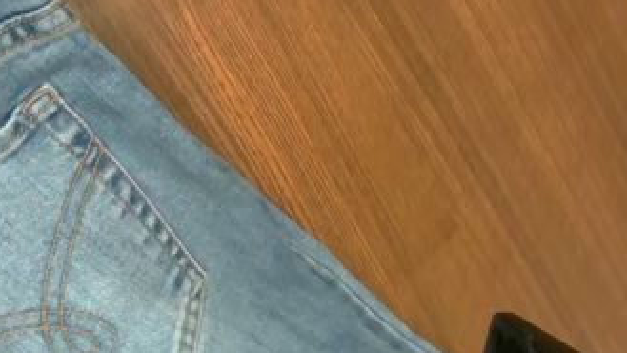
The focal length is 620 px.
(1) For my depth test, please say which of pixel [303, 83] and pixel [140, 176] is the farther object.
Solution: Of the pair pixel [303, 83] and pixel [140, 176], the one farther out is pixel [303, 83].
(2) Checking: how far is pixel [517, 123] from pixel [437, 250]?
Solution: The direct distance between pixel [517, 123] and pixel [437, 250] works out to 0.111 m.
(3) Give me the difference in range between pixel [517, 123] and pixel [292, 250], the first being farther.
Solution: Along the optical axis, pixel [517, 123] lies beyond pixel [292, 250] by 0.102 m.
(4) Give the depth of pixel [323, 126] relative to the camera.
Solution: From the viewpoint of this photo, pixel [323, 126] is 0.347 m away.
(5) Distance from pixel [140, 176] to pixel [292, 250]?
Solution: The distance from pixel [292, 250] to pixel [140, 176] is 0.093 m.
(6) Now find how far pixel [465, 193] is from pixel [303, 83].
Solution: The straight-line distance between pixel [303, 83] and pixel [465, 193] is 0.134 m.
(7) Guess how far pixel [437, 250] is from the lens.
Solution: The scene depth at pixel [437, 250] is 0.391 m.
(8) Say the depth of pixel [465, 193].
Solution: Pixel [465, 193] lies at roughly 0.406 m from the camera.
